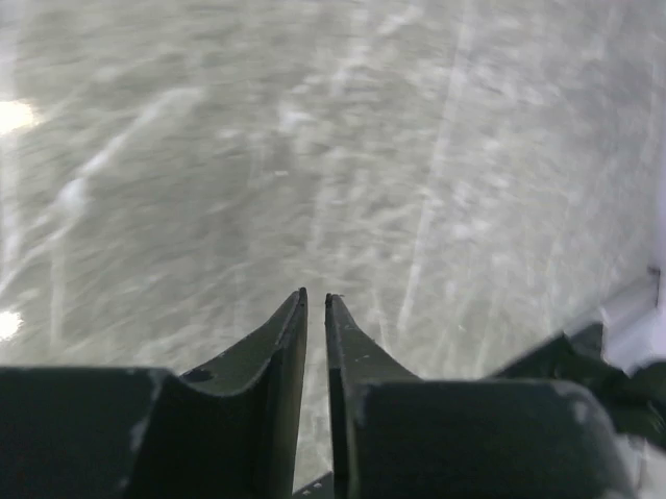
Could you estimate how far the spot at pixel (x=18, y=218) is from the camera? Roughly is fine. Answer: 20 centimetres
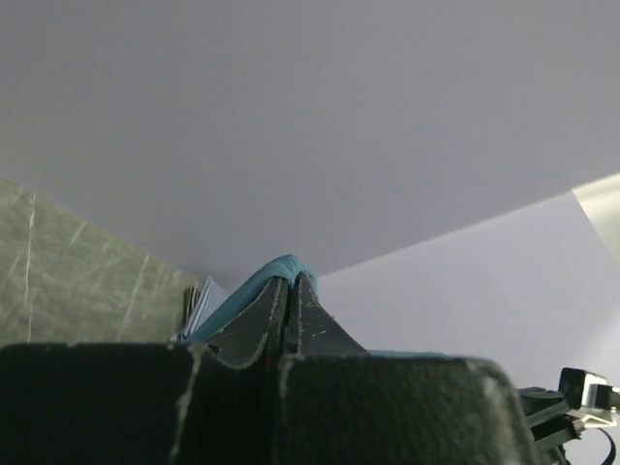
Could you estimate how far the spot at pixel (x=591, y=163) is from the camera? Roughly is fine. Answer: 77 centimetres
